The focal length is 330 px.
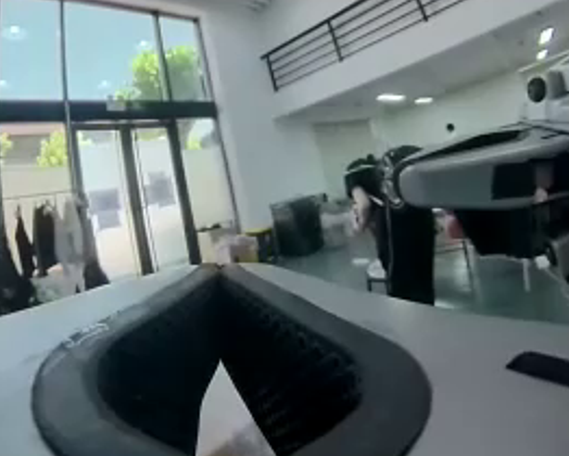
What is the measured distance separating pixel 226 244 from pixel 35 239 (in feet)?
8.292

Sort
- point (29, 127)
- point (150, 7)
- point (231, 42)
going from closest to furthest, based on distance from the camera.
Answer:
point (29, 127)
point (150, 7)
point (231, 42)

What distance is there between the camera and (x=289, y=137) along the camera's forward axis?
21.398 ft

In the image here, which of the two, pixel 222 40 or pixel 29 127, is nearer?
pixel 29 127

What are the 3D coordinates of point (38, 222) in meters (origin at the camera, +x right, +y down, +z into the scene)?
(-2.636, 0.121, 3.063)

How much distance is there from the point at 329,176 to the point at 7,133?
5974 mm

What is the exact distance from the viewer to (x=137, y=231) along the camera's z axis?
14.851 ft

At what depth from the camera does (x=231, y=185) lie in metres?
5.678

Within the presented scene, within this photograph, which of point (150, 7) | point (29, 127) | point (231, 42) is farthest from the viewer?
point (231, 42)

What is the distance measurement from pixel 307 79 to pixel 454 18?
2700 millimetres

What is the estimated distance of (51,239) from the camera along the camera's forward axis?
318.9cm

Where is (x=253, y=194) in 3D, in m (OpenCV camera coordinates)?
(-0.537, -0.570, 5.804)

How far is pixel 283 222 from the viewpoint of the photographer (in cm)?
572.5

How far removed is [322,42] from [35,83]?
4.743 metres

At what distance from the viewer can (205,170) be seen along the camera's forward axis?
5.354 metres

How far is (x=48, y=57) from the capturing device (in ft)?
10.876

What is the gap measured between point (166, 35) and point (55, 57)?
205.7 cm

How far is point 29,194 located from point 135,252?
66.55 inches

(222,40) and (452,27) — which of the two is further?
(222,40)

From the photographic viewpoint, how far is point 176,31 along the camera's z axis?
4860mm

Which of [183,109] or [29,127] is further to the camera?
[183,109]

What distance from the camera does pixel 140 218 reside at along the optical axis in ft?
14.918

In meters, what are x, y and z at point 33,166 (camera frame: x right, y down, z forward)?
(-3.087, -0.566, 3.338)
